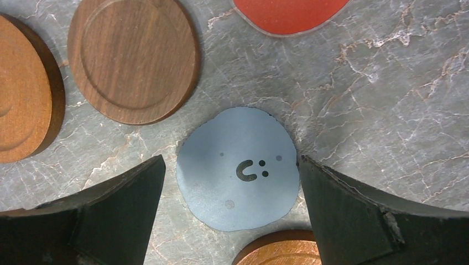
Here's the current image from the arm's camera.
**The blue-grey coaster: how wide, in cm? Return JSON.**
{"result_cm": 8.4}

